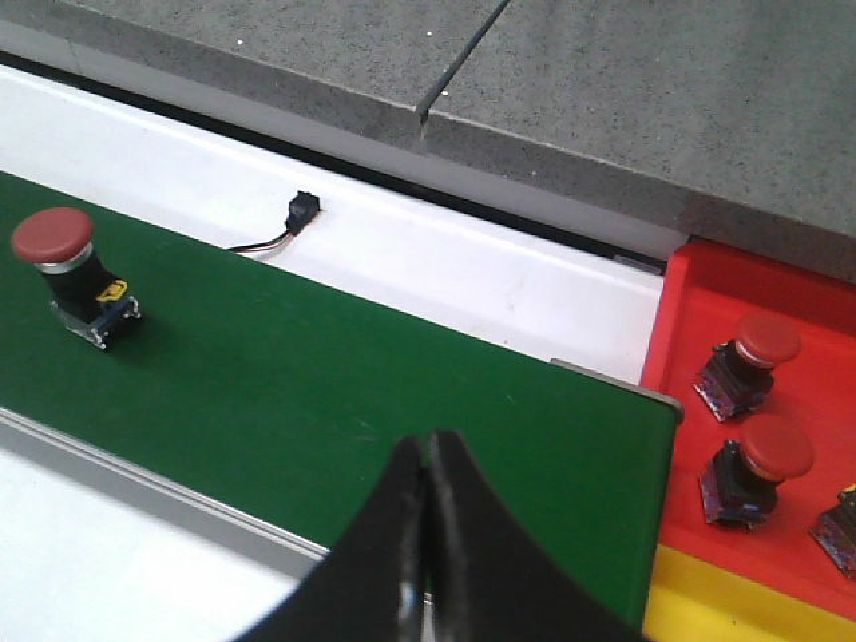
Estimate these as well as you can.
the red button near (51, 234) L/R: Left
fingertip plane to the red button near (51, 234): 21.0 centimeters
